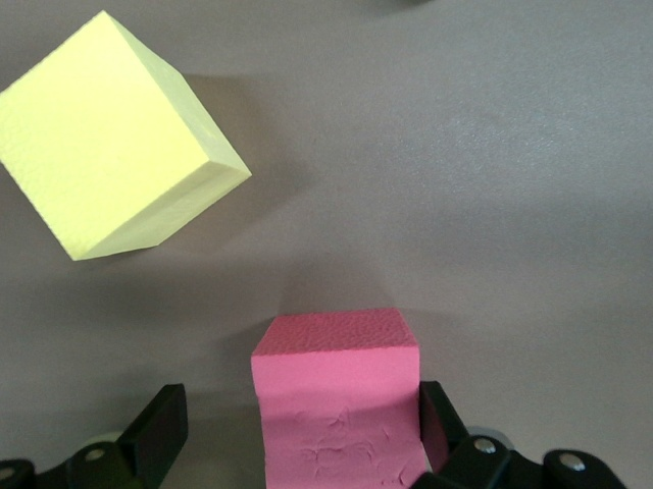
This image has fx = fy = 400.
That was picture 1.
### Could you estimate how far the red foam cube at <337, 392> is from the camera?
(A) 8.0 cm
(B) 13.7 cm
(B)

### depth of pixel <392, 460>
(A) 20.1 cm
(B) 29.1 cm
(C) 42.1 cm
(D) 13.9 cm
(D)

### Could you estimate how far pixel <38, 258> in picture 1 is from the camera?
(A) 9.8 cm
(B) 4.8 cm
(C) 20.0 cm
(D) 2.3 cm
(C)

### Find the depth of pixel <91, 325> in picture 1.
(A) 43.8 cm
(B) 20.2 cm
(B)

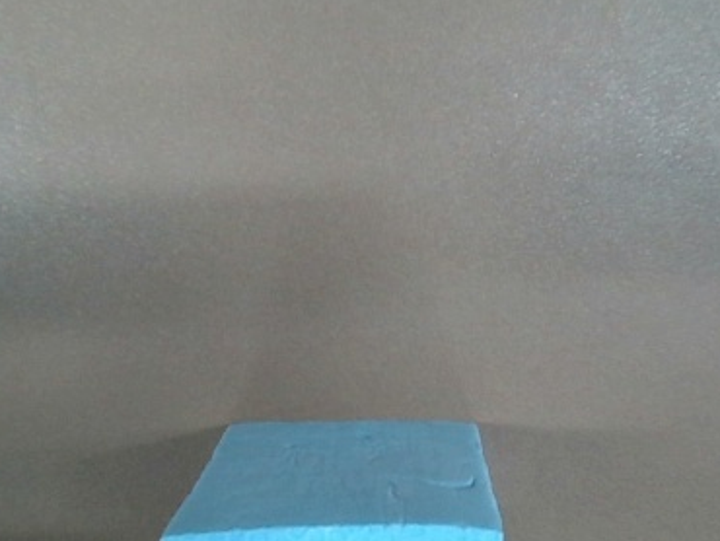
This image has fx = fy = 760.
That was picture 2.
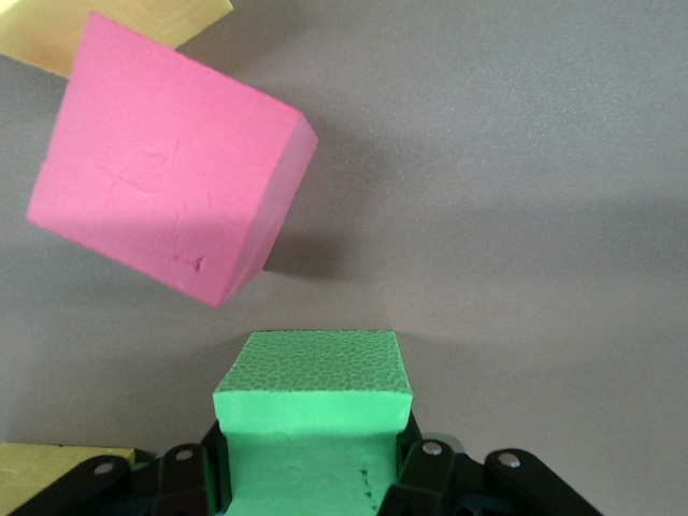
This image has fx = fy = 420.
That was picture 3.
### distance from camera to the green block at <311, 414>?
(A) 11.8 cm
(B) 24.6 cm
(A)

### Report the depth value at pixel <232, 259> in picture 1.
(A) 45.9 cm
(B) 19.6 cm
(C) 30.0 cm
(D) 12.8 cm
(B)

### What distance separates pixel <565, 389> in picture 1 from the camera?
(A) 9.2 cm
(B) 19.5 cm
(B)

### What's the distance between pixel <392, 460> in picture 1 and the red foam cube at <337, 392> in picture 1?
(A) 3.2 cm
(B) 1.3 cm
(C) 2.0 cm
(A)

